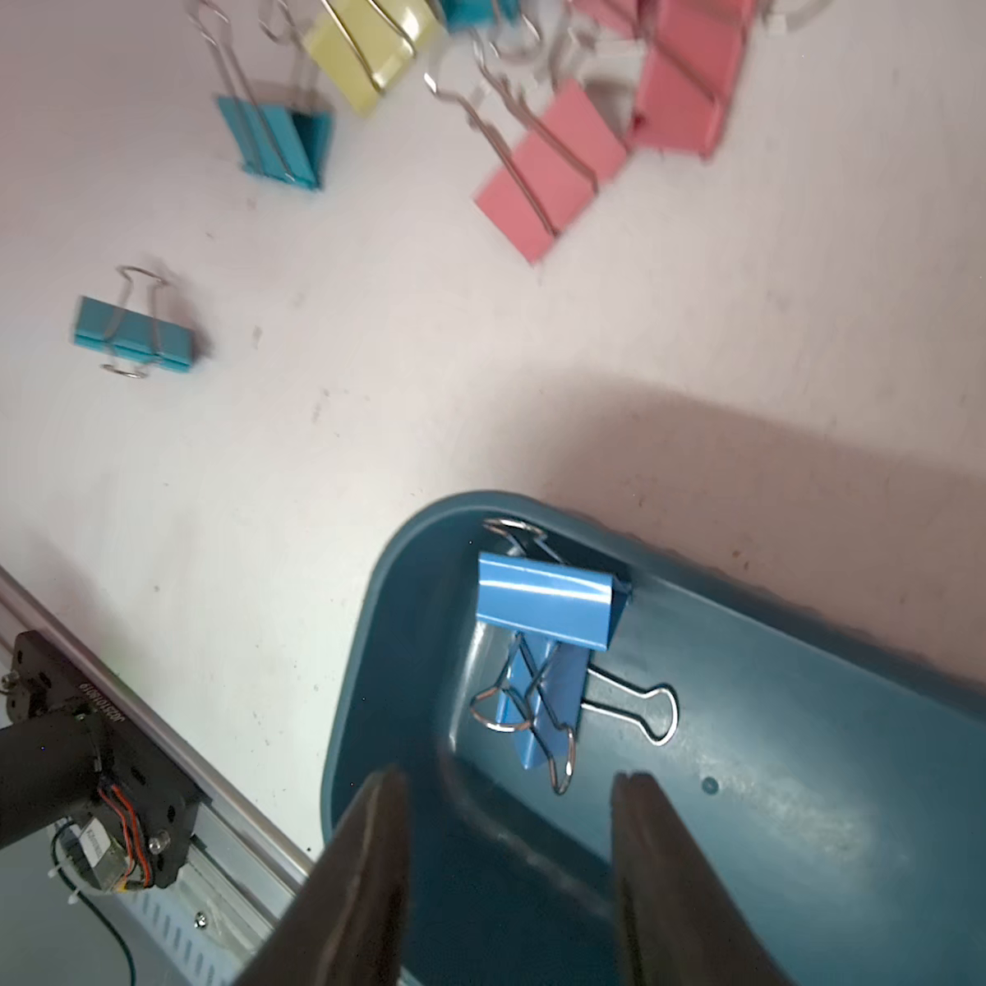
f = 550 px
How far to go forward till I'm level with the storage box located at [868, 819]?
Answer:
Approximately 5.6 cm
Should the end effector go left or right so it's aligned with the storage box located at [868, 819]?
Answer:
Right
